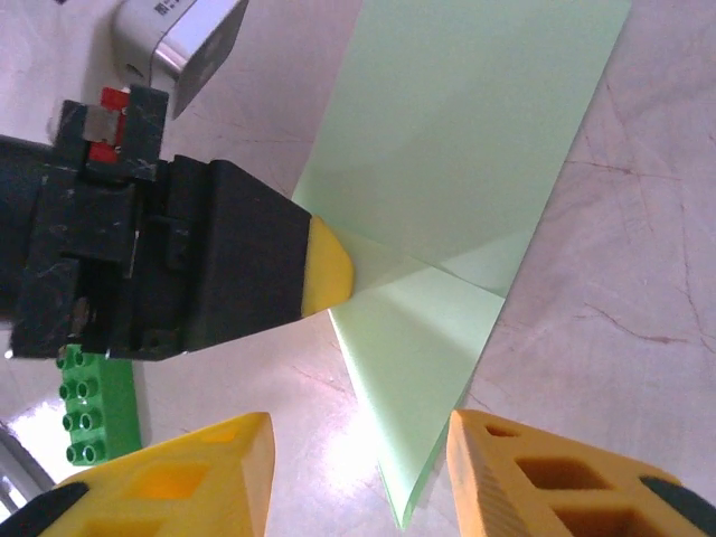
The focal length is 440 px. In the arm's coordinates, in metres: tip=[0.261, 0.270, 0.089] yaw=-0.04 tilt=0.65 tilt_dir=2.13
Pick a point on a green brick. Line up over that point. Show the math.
Green brick: pixel (95, 403)
Spot straight below the gripper: (442, 375)
Gap right in the image ≈ -0.174 m
Gap up in the image ≈ -0.022 m
Image right, in the arm's axes = (cos(yaw), sin(yaw)) = (cos(-0.04), sin(-0.04)) = (0.999, -0.040)
Image up, in the arm's axes = (-sin(yaw), cos(yaw)) = (0.040, 0.999)
Move = gap right · image right + gap up · image up = -0.174 · (0.999, -0.040) + (-0.022) · (0.040, 0.999) = (-0.175, -0.015) m
New position = tip + move = (0.261, 0.270) + (-0.175, -0.015) = (0.086, 0.255) m
Length of the move = √((-0.175)² + (-0.015)²) = 0.176 m
Lined up already (within 0.02 m)? 0.176 ≥ 0.02, so no
